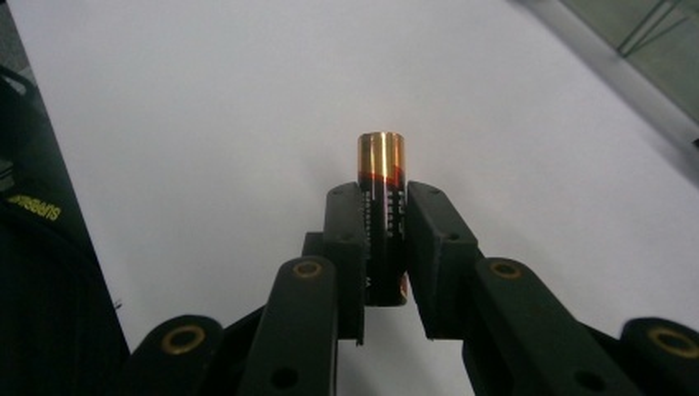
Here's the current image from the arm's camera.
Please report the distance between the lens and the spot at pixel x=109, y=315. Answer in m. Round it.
0.15 m
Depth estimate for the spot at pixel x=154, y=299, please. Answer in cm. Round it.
14 cm
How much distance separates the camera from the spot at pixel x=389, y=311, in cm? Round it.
13 cm
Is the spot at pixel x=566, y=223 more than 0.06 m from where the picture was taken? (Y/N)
Y
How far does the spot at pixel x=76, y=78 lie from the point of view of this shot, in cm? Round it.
18 cm
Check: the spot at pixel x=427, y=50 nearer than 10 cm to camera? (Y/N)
N
